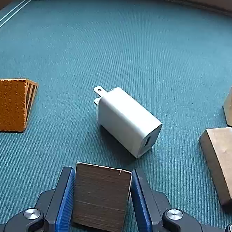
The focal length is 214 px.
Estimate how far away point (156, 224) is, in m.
0.072
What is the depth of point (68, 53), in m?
0.237
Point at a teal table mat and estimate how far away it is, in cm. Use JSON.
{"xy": [136, 49], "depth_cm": 24.8}
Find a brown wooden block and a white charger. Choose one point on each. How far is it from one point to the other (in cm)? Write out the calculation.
Brown wooden block: at (101, 199), depth: about 10.7 cm
White charger: at (129, 122), depth: about 13.3 cm
Gap across the image: about 4.3 cm
Depth gap = 13.3 - 10.7 = 2.6 cm
Total distance = sqrt(gap across the image^2 + depth gap^2) = sqrt(4.3^2 + 2.6^2) = 5.0 cm
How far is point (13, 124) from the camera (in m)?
0.158
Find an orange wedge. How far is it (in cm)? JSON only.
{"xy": [9, 105], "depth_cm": 15.7}
